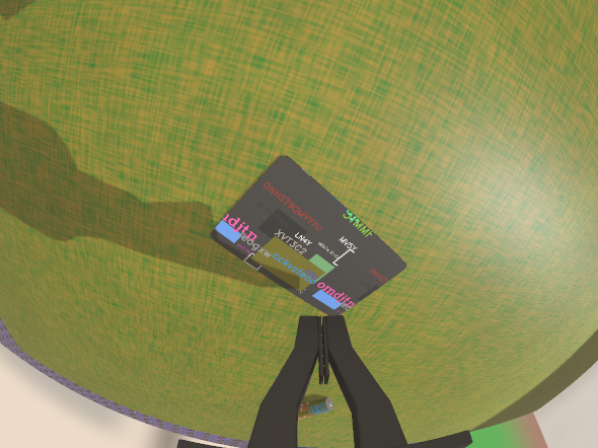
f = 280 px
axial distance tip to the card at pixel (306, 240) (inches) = 0.7
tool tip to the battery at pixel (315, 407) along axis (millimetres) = 11
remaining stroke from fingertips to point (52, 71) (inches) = 0.6
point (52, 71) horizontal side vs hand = left
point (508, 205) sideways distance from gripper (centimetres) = right by 10.0
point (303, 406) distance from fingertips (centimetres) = 15.3
